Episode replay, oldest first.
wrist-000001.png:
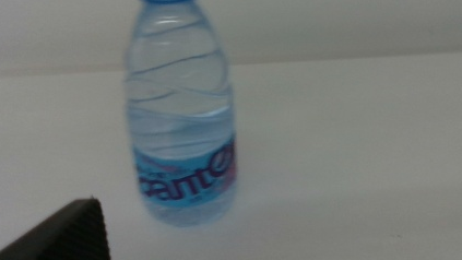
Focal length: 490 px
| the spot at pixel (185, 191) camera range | 29.4 cm |
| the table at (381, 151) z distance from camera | 39.0 cm |
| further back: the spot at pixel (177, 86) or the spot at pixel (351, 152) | the spot at pixel (351, 152) |
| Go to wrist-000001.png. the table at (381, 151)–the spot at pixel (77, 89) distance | 29.1 cm |
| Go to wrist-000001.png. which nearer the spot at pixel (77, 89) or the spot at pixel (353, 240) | the spot at pixel (353, 240) |
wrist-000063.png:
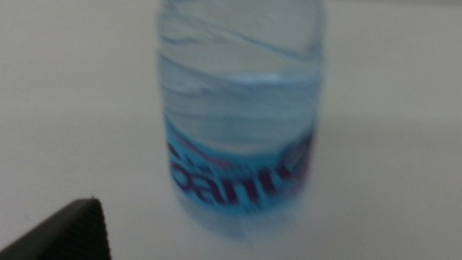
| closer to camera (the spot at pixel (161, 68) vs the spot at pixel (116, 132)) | the spot at pixel (116, 132) |
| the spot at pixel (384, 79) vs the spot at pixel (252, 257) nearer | the spot at pixel (252, 257) |
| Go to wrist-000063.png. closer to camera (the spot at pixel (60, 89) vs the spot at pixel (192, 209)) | the spot at pixel (192, 209) |
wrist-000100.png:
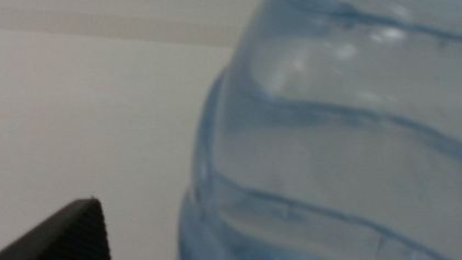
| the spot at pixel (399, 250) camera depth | 20.0 cm |
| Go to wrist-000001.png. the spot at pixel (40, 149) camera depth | 40.9 cm |
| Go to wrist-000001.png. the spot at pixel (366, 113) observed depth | 43.4 cm |
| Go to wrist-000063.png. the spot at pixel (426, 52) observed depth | 33.5 cm |
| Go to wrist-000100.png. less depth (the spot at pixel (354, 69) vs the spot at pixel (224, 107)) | the spot at pixel (224, 107) |
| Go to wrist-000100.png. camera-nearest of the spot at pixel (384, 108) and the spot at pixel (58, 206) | the spot at pixel (58, 206) |
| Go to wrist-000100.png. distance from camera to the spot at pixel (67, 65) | 26.8 cm |
